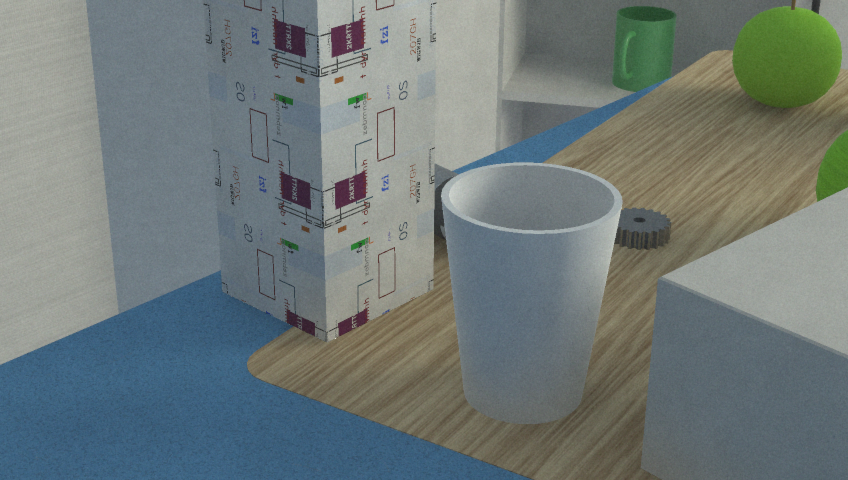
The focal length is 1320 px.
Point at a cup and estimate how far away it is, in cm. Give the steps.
Location: (528, 283)
Endpoints: (486, 415), (539, 163)
Span in the image = √((539 − 486)² + (415 − 163)²) = 258 px
Physical span ≈ 10.3 cm
Distance from the camera = focal length × physical span ÷ span in the image = 1320 × 10.3 ÷ 258 = 52.7 cm
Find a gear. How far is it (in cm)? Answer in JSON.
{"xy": [642, 229], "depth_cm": 66.3}
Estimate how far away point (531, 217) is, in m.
0.538
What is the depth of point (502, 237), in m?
0.476
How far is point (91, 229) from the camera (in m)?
1.885
